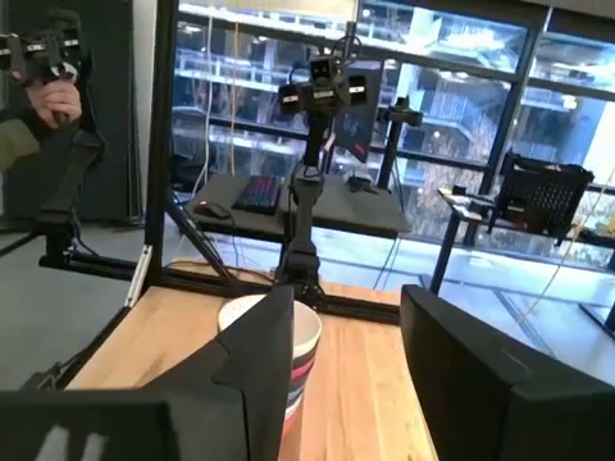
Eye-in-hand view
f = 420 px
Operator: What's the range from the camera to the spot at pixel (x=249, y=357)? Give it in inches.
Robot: Close to 2.7 in.
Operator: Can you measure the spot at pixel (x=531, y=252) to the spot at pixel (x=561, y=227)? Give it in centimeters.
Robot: I'd say 200.7 cm.
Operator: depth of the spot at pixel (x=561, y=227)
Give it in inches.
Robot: Its depth is about 100.8 in.
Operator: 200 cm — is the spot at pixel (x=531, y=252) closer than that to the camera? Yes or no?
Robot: no
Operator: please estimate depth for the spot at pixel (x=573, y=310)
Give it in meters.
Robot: Estimated at 3.520 m.
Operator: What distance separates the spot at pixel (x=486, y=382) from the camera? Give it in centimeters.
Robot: It's roughly 6.3 cm from the lens.
